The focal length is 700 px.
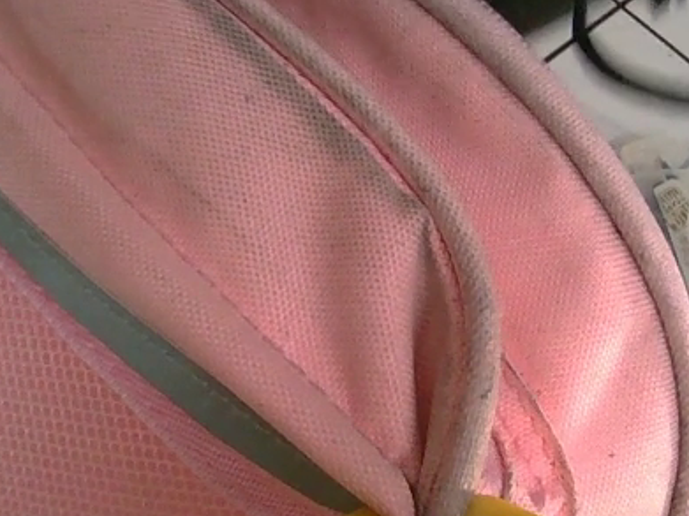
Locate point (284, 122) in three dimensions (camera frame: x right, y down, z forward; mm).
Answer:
(-8, -19, 99)

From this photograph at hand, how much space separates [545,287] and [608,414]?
2.2 centimetres

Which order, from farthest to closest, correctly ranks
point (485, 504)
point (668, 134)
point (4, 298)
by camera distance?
1. point (668, 134)
2. point (4, 298)
3. point (485, 504)

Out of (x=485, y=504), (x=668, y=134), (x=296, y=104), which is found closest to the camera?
(x=485, y=504)

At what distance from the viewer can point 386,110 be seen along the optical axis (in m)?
0.097

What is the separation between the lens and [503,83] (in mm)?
97

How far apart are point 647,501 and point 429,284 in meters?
0.052

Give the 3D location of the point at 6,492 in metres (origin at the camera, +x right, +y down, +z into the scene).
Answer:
(-0.059, 0.041, 0.125)

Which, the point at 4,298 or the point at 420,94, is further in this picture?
the point at 4,298

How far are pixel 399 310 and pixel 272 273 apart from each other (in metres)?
0.019

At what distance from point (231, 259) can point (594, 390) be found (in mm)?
56

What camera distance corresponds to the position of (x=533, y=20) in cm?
15.4

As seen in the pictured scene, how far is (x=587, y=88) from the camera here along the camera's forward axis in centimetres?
39.4

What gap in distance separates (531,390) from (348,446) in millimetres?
30

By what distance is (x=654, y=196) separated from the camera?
0.353 metres

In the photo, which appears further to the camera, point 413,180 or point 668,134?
point 668,134

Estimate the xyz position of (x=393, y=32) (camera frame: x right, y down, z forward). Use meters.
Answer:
(0.007, -0.032, 0.100)

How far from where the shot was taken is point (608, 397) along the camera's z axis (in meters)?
0.101

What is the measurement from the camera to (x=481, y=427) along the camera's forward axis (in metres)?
0.083

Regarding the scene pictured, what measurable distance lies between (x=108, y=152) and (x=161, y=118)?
11 millimetres

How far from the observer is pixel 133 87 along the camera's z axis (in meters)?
0.107

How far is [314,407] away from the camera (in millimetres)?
89
